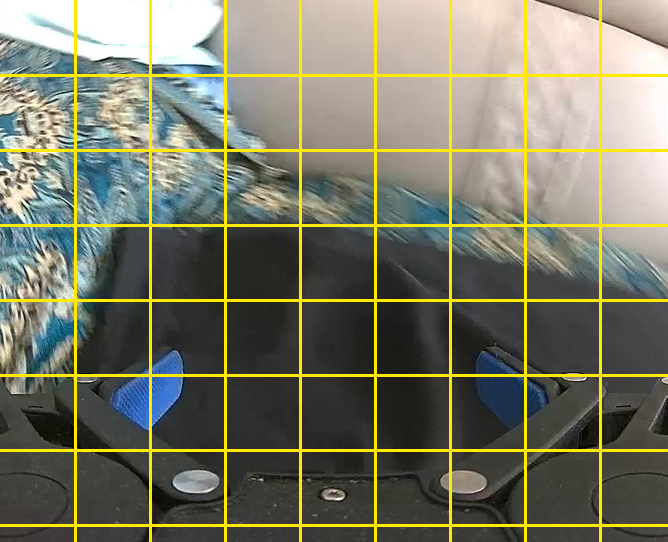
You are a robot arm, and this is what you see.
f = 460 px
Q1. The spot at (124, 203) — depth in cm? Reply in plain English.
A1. Close to 33.3 centimeters.

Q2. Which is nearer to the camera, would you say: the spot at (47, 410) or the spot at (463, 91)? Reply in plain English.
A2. That's the spot at (47, 410).

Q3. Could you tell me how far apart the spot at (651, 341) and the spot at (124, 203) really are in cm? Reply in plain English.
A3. Looks like 46.8 centimeters.

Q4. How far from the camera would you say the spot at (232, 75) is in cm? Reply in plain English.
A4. About 43.6 centimeters.

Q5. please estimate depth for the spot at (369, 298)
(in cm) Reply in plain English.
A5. It's 33.2 centimeters away.

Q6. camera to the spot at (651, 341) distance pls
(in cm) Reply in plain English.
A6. The camera is 33.3 centimeters from the spot at (651, 341).

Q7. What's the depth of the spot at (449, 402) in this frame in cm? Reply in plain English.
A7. The camera is 24.8 centimeters from the spot at (449, 402).

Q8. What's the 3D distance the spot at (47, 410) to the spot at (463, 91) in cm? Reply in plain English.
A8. Close to 39.0 centimeters.

